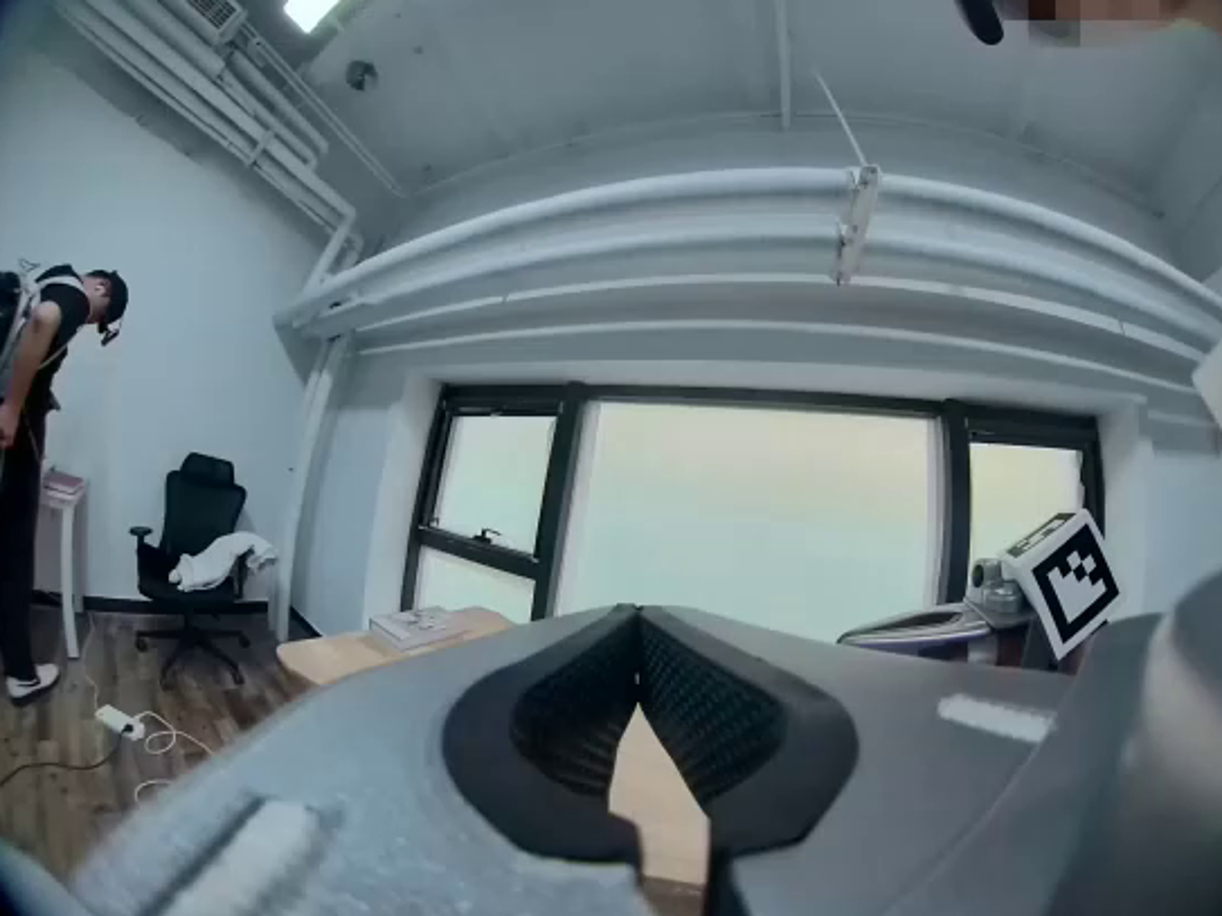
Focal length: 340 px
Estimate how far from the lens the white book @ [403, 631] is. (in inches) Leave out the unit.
31.1
